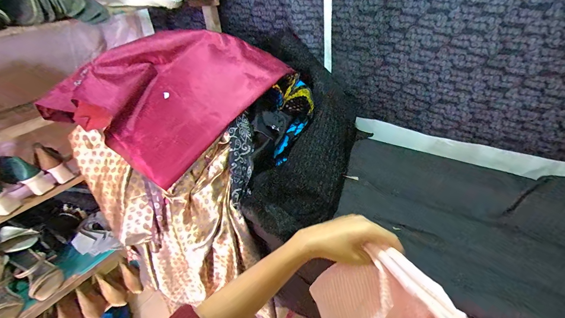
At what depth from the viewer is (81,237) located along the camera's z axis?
867 millimetres

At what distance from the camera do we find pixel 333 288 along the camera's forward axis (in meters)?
0.386

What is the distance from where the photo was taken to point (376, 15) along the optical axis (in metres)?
0.837

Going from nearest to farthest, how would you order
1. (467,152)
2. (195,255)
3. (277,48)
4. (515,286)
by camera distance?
(515,286) < (195,255) < (467,152) < (277,48)

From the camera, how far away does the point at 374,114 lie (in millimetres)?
1039

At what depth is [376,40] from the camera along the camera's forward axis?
883mm

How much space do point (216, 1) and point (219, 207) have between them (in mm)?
871

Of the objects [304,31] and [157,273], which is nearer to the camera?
[157,273]

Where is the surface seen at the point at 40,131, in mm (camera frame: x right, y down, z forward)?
(-1050, -119, 1104)

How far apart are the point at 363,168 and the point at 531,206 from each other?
16.08 inches

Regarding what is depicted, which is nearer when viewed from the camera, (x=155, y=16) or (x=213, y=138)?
(x=213, y=138)

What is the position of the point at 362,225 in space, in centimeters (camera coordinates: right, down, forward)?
(11.2, 9.4, 35.7)

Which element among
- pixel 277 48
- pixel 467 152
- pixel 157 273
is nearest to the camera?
pixel 157 273

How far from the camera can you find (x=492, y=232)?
1.930ft

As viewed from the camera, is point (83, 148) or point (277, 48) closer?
point (83, 148)

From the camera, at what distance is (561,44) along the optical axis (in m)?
0.657

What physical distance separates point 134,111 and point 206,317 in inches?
23.48

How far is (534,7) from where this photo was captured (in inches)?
25.31

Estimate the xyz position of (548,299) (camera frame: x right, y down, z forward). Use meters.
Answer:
(0.495, 0.262, 0.473)

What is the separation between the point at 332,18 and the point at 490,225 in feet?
2.588

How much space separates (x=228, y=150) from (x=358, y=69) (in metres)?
0.604

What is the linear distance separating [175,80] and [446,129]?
915 millimetres

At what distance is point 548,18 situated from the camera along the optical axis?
0.643 meters
